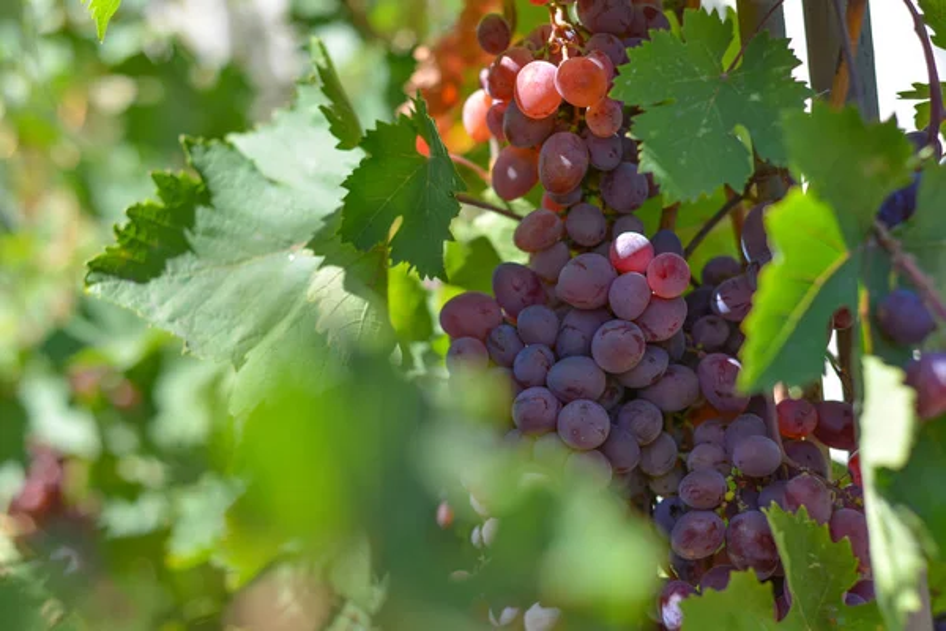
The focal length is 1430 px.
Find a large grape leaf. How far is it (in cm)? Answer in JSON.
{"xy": [254, 254], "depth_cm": 61.3}
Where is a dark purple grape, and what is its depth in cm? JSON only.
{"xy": [752, 543], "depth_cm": 50.6}
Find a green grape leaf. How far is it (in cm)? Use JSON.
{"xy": [708, 104], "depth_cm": 51.9}
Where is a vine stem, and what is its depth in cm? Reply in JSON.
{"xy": [486, 205], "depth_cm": 59.3}
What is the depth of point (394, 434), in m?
0.323
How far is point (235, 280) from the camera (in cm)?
60.8
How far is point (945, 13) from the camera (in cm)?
54.4
